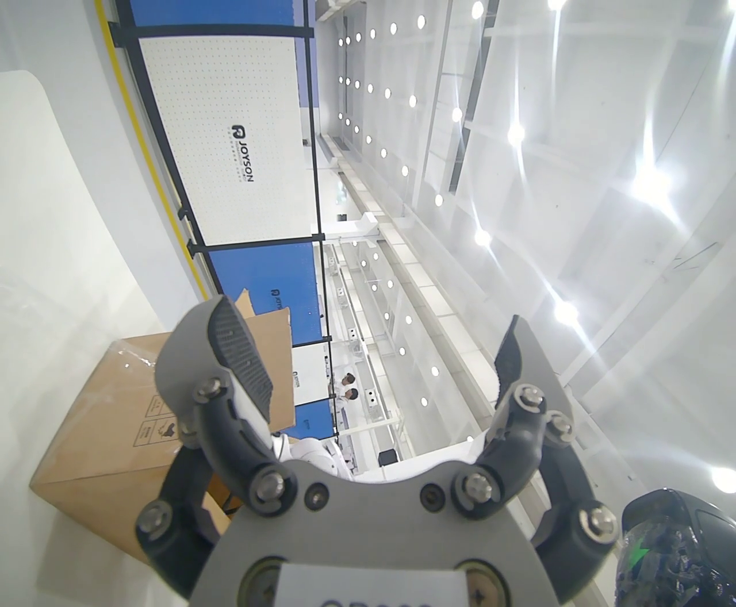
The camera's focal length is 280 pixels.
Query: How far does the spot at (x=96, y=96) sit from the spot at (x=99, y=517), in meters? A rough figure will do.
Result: 2.0m.
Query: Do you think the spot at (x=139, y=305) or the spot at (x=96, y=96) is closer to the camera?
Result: The spot at (x=139, y=305).
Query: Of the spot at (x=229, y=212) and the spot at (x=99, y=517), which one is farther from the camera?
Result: The spot at (x=229, y=212).
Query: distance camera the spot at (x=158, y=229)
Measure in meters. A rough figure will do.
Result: 1.9m.
